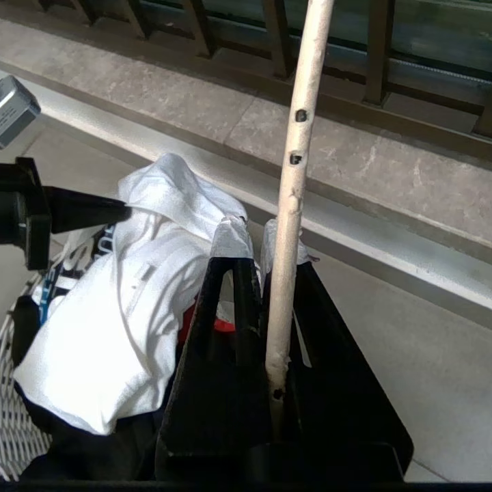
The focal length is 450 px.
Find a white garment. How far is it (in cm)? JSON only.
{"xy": [93, 373], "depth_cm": 39.8}
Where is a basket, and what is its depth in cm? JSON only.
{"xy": [17, 443], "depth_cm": 51.4}
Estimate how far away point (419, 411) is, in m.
0.682
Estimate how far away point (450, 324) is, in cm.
71.3
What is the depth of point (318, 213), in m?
0.714
